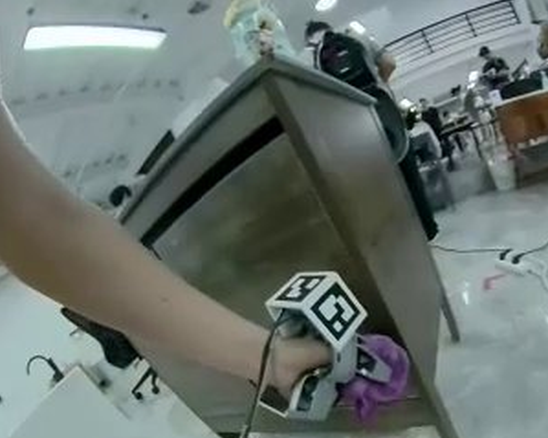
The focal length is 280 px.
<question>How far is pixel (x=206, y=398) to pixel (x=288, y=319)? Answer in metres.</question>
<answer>0.586 metres or so.</answer>
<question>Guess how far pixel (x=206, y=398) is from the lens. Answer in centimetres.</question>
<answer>Depth: 68.7 centimetres.</answer>
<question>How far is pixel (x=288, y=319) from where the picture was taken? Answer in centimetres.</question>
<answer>About 29.0 centimetres from the camera.</answer>
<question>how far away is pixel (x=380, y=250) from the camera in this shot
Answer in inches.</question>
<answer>Pixel (x=380, y=250) sits about 15.4 inches away.</answer>
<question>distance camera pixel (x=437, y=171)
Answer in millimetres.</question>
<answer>Close to 2548 millimetres.</answer>
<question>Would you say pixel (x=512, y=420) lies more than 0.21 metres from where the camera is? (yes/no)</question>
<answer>Yes</answer>
